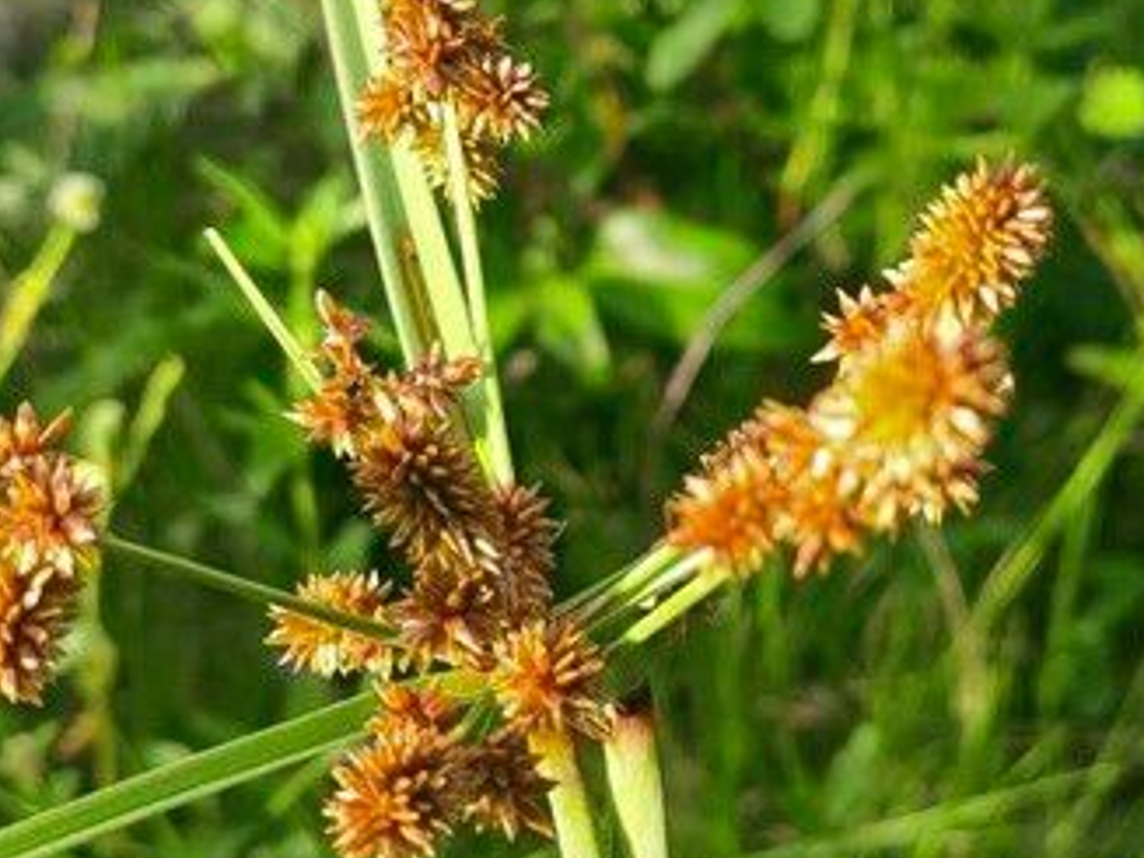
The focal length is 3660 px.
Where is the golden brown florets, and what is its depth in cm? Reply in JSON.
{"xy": [879, 397], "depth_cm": 23.5}
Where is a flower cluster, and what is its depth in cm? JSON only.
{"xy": [439, 611], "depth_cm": 26.0}
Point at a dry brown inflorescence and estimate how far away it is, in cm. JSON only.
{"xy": [477, 527], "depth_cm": 26.2}
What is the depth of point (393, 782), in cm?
25.2
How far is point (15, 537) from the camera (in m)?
0.249
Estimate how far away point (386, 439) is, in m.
0.259
